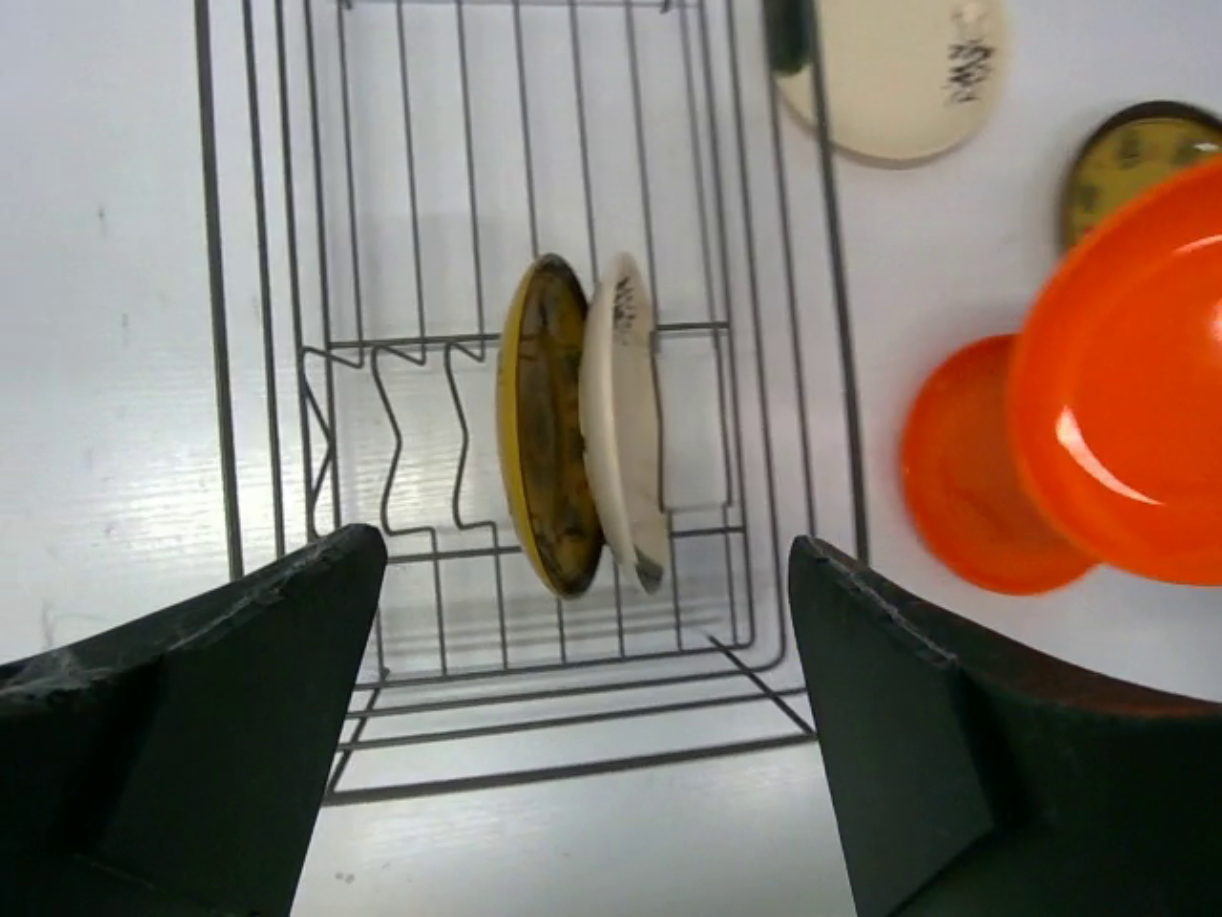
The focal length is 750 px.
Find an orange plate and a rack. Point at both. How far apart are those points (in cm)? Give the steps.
Orange plate: at (1117, 358), depth ≈ 28.2 cm
Rack: at (430, 144), depth ≈ 40.2 cm
Gap in the image plane ≈ 31.8 cm
Depth gap = 40.2 - 28.2 = 12.0 cm
Distance = sqrt(gap in the image plane^2 + depth gap^2) = sqrt(31.8^2 + 12.0^2) = 34.0 cm
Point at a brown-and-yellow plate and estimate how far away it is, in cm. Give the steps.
Pixel: (548, 495)
Edges: (535, 261), (557, 594)
Apparent size = sqrt((557 - 535)^2 + (594 - 261)^2) = 334 px
True size ≈ 13.2 cm
Depth = focal length * true size / apparent size = 750 * 13.2 / 334 = 29.6 cm
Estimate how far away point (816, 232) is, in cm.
43.4
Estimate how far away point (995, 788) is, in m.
0.069
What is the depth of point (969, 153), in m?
0.453
